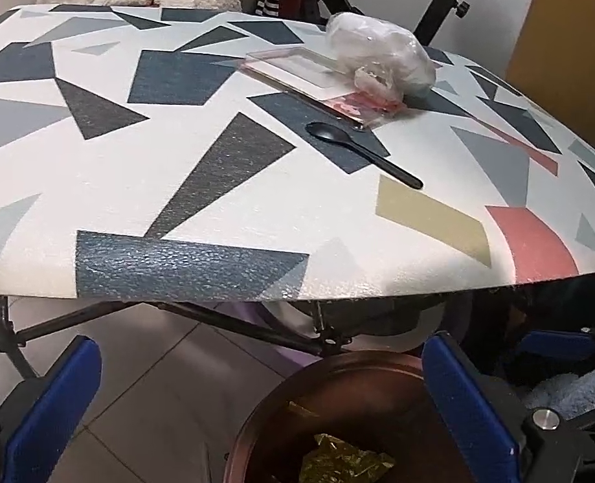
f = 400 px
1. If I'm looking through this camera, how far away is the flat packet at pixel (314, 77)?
38.9 centimetres
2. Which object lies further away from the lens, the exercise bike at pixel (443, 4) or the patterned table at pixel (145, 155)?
The exercise bike
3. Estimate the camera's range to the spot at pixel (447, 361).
10.0 centimetres
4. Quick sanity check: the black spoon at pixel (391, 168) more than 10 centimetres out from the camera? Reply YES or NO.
YES
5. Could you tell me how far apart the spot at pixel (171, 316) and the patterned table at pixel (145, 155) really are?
54.0 centimetres
